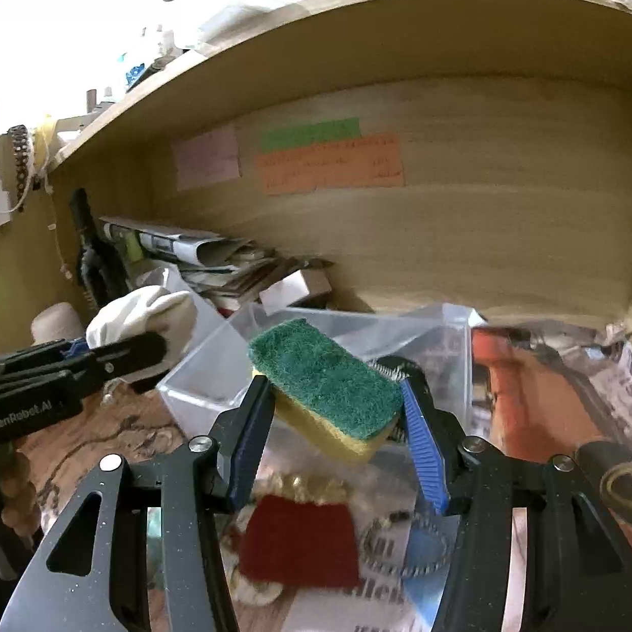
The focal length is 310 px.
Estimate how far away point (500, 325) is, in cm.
37.5
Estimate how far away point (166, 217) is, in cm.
51.4
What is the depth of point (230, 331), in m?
0.339
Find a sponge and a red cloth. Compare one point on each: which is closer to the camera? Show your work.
Sponge: pixel (338, 403), depth ≈ 10.9 cm
Red cloth: pixel (293, 543), depth ≈ 16.2 cm
Compare the depths: 10.9 < 16.2
Closer to the camera: sponge
